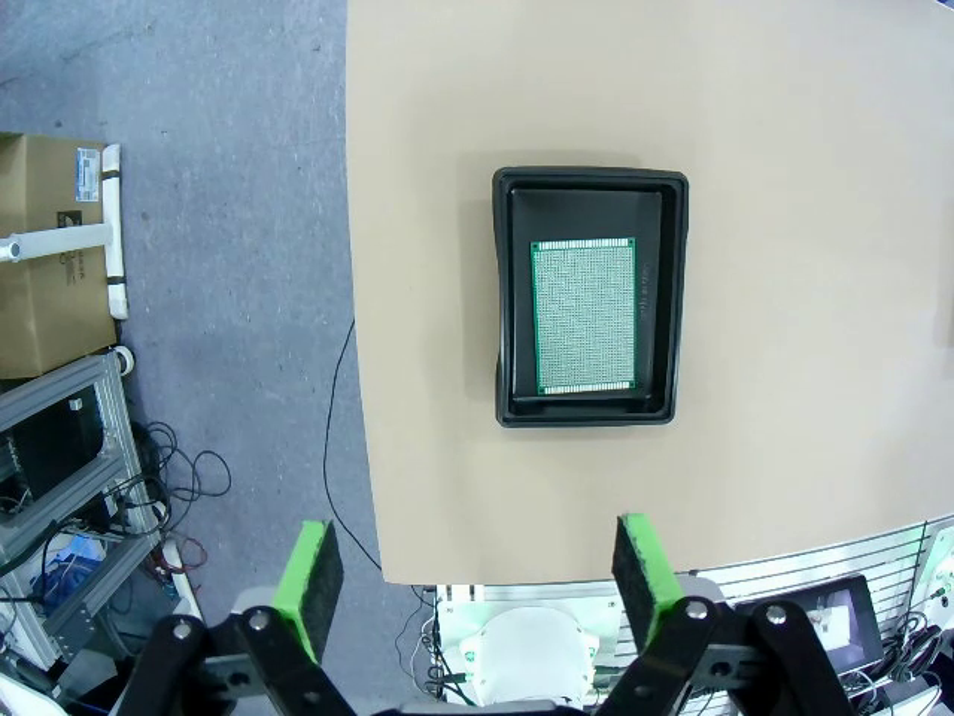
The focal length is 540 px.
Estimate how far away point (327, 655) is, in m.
1.62
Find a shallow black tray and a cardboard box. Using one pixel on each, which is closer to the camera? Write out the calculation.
Shallow black tray: at (515, 299), depth ≈ 40.2 cm
Cardboard box: at (54, 255), depth ≈ 101.0 cm
Comparison: 40.2 < 101.0
Closer: shallow black tray
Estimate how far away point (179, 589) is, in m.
1.55
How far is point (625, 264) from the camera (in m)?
0.39
